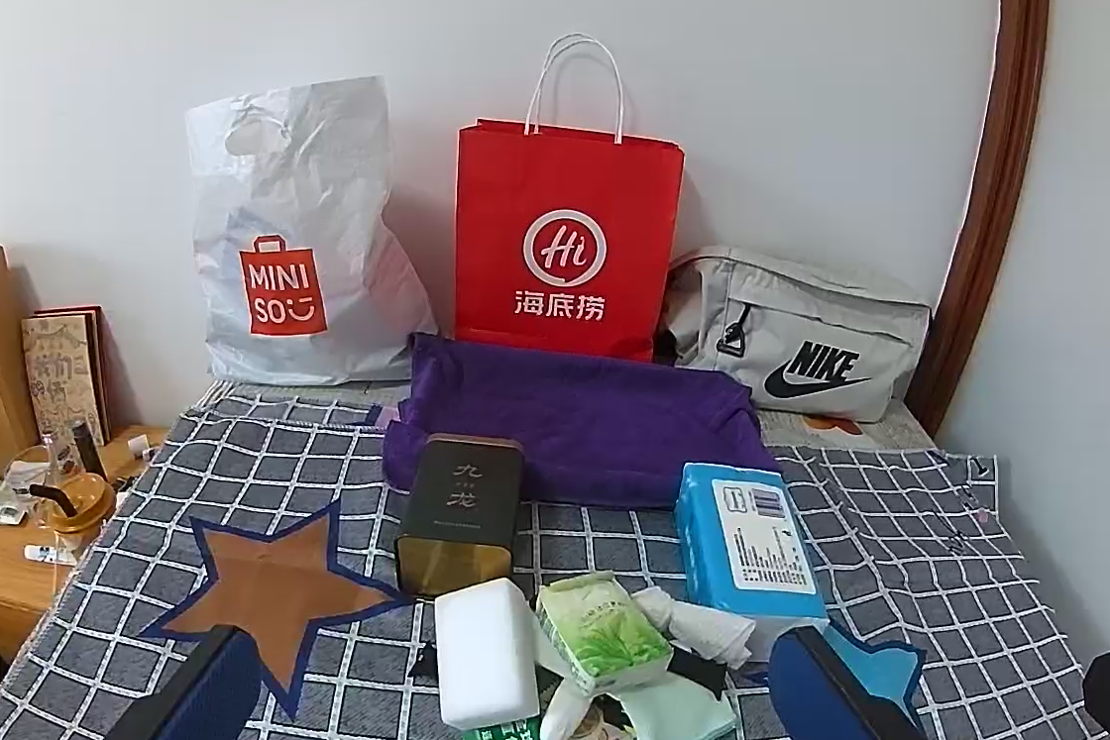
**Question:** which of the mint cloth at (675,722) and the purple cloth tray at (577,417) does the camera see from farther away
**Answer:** The farther one is the purple cloth tray.

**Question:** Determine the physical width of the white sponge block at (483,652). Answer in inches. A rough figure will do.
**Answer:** It's about 2 in across.

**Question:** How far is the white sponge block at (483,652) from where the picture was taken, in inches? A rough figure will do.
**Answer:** 13 in from the camera.

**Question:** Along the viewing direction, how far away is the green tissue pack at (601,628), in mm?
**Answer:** It's 321 mm away.

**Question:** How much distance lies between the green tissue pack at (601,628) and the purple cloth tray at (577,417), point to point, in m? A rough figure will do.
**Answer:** They're about 0.33 m apart.

